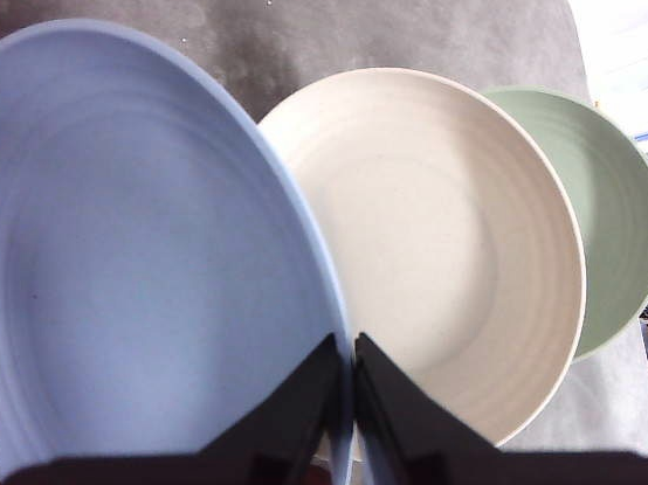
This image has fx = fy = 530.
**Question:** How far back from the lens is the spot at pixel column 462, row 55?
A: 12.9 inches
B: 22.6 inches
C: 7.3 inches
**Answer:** B

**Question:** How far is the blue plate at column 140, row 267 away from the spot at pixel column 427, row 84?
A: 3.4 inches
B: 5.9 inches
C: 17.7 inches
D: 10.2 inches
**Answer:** B

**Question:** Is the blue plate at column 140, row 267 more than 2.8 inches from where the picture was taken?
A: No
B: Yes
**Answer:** B

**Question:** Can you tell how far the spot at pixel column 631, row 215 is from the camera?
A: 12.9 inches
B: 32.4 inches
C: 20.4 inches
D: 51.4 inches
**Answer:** A

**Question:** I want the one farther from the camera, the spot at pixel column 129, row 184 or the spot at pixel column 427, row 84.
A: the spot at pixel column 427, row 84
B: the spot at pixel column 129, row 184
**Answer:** A

